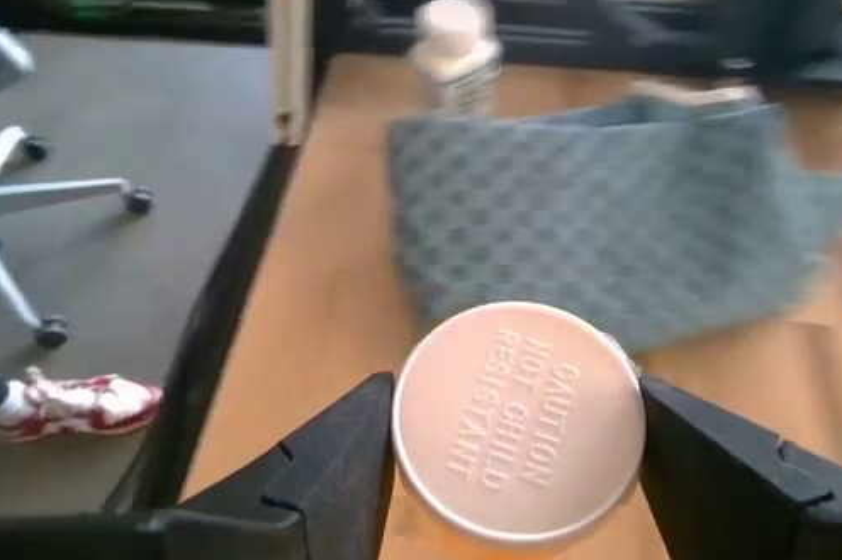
The amber pill bottle at <520, 438> or the cloth, farther from camera?
(A) the cloth
(B) the amber pill bottle
A

width check, the amber pill bottle at <520, 438> vs 4 inches: is it wider
(A) Yes
(B) No
B

how far away is the cloth at <611, 214> from the white bottle at <459, 43>
(A) 12 inches
(B) 5 inches
B

